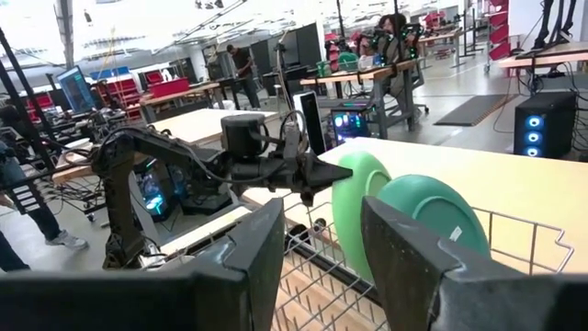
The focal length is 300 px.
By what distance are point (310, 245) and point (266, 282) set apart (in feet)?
2.39

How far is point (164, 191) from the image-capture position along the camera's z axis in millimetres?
2984

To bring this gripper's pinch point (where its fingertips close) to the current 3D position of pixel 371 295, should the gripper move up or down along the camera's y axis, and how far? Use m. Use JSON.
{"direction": "down", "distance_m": 0.245}

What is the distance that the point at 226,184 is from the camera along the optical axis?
552mm

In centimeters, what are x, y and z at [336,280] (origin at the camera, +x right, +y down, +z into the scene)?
(9.7, 25.7, 65.8)

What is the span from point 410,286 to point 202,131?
2.52 metres

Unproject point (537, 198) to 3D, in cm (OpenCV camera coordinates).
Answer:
(65.3, 9.1, 79.1)

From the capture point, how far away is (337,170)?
51.8cm

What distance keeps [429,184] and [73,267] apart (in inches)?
115.43

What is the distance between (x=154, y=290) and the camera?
3.5 cm

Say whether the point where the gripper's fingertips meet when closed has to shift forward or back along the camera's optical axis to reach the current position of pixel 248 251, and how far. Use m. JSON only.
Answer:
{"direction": "back", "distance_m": 0.040}

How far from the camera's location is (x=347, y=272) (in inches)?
26.16

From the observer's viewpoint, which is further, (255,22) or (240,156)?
(255,22)

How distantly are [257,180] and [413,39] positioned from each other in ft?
12.64

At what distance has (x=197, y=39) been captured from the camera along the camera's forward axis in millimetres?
5304

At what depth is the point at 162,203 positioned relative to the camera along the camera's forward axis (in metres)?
2.97

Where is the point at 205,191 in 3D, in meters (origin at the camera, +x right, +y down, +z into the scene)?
(-0.163, 0.051, 0.556)

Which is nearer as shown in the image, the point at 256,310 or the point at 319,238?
the point at 256,310

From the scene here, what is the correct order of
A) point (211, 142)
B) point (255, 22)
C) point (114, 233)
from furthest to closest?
1. point (255, 22)
2. point (211, 142)
3. point (114, 233)

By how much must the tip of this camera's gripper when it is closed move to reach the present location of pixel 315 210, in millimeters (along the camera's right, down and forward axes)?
(62, 126, 839)

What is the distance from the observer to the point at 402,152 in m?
1.29

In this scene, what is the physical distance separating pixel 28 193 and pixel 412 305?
2.44 metres

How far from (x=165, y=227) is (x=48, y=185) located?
1148 mm

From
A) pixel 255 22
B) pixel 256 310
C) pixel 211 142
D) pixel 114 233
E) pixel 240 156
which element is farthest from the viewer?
pixel 255 22

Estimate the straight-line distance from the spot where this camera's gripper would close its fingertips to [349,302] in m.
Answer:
0.56

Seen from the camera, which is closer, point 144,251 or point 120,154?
point 120,154

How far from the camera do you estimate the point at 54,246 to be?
109.33 inches
